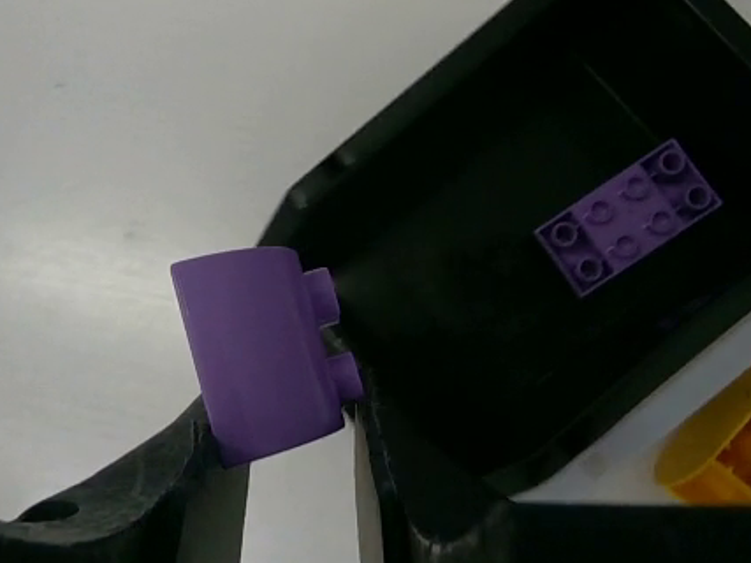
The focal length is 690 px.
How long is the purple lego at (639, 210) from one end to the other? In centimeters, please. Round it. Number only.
6

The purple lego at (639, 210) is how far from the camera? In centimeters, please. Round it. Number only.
26

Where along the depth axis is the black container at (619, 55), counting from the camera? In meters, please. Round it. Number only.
0.26

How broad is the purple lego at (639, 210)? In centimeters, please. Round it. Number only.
3

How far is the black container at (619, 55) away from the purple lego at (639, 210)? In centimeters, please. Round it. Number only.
6

